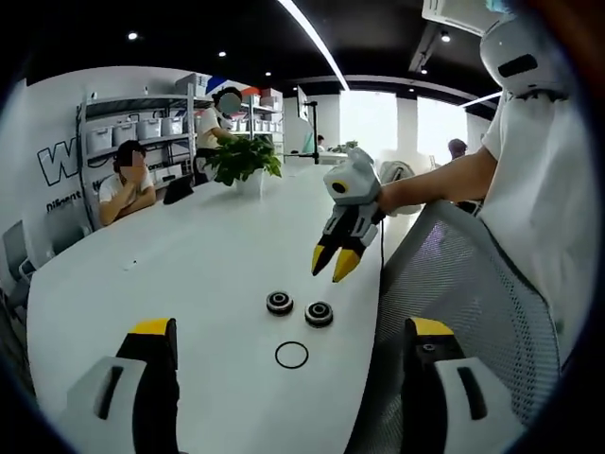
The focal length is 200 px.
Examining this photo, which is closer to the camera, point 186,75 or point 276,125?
point 186,75

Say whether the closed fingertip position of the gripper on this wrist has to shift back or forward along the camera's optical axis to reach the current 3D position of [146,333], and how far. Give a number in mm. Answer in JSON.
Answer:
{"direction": "back", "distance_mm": 47}

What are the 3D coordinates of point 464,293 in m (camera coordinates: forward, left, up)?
(0.161, -0.192, -0.074)

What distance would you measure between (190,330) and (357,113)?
6.065 metres

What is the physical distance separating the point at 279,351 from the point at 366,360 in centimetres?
11.9

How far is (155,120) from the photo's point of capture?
1575 mm

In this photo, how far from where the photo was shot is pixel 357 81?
425.2 centimetres

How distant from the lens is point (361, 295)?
329 millimetres

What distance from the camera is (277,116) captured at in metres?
4.544

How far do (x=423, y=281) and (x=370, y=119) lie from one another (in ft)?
19.152

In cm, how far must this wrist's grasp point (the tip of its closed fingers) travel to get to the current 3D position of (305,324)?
18.4

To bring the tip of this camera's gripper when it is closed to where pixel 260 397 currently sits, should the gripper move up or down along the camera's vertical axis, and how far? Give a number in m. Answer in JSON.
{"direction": "down", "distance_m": 0.139}

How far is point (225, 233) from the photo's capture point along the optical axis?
0.569 m

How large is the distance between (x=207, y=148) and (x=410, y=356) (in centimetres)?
169.9

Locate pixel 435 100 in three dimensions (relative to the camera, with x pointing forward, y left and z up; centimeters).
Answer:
(375.4, -389.6, 366.6)

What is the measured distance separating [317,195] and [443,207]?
673 mm

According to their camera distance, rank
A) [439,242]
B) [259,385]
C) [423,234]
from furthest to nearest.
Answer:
[423,234] > [439,242] > [259,385]

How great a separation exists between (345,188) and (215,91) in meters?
4.086

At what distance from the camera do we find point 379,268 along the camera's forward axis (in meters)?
0.398

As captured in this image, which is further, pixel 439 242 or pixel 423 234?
pixel 423 234

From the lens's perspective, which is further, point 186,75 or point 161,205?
point 186,75

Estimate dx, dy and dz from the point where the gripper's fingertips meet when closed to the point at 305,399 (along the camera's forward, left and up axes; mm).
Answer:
(54, -5, -139)

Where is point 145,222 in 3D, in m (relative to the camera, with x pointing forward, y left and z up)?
(0.677, 0.662, 0.030)

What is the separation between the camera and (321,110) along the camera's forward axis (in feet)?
16.962

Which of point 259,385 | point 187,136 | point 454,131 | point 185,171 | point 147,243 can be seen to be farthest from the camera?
point 454,131

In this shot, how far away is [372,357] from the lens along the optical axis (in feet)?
0.746

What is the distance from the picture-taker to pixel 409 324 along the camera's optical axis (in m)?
0.093
